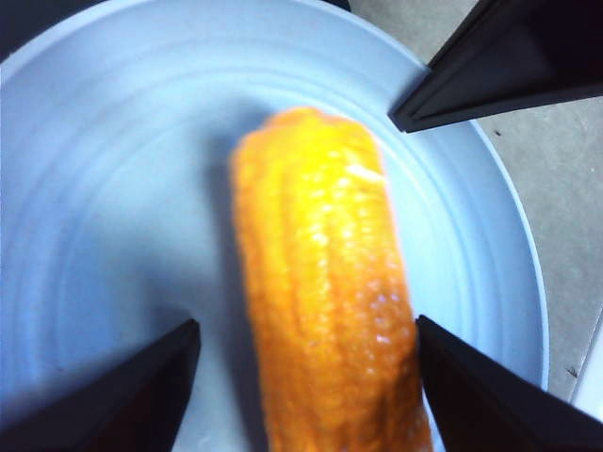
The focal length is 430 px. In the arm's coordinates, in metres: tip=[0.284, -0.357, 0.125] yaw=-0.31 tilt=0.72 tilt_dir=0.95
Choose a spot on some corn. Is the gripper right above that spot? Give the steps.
Corn: pixel (325, 311)
Going straight down, the gripper lands at: (312, 329)
Offset right in the picture ≈ -0.002 m
Offset up in the picture ≈ 0.003 m
Picture right, in the arm's axes = (cos(yaw), sin(yaw)) = (cos(-0.31), sin(-0.31)) = (0.952, -0.305)
Picture up, in the arm's axes = (-sin(yaw), cos(yaw)) = (0.305, 0.952)
Move = offset right × picture right + offset up × picture up = -0.002 × (0.952, -0.305) + 0.003 × (0.305, 0.952) = (-0.001, 0.003) m
Target = tip + move = (0.284, -0.357) + (-0.001, 0.003) = (0.283, -0.354) m
Length of the move = √((-0.001)² + 0.003²) = 0.003 m
Lined up (within 0.02 m)? 0.003 < 0.02, so yes
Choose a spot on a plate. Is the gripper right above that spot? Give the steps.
Plate: pixel (112, 189)
Going straight down, the gripper lands at: (312, 329)
Offset right in the picture ≈ -0.060 m
Offset up in the picture ≈ 0.043 m
Picture right, in the arm's axes = (cos(yaw), sin(yaw)) = (cos(-0.31), sin(-0.31)) = (0.952, -0.305)
Picture up, in the arm's axes = (-sin(yaw), cos(yaw)) = (0.305, 0.952)
Move = offset right × picture right + offset up × picture up = -0.060 × (0.952, -0.305) + 0.043 × (0.305, 0.952) = (-0.044, 0.059) m
Target = tip + move = (0.284, -0.357) + (-0.044, 0.059) = (0.240, -0.298) m
Length of the move = √((-0.044)² + 0.059²) = 0.074 m
Lined up (within 0.02 m)? 0.074 ≥ 0.02, so no
